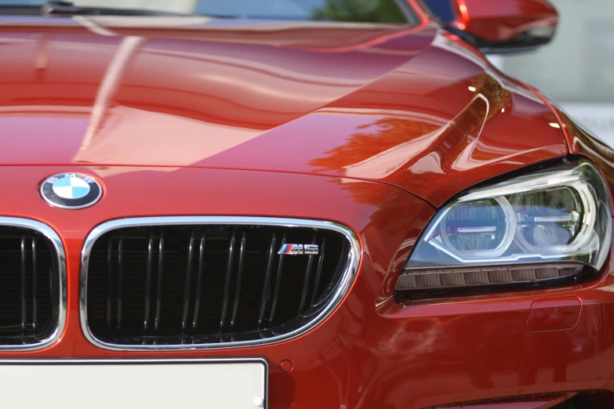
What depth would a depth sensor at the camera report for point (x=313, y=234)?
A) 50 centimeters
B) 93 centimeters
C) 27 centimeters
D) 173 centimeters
D) 173 centimeters
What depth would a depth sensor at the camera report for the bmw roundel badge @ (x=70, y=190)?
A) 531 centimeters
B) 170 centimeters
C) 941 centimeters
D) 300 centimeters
B) 170 centimeters
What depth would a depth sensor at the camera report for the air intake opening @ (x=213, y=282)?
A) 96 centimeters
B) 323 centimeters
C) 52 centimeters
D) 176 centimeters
D) 176 centimeters
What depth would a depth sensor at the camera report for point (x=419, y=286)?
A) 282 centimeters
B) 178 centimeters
B) 178 centimeters
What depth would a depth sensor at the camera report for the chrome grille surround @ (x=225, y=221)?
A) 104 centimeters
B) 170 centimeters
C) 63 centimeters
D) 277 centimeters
B) 170 centimeters
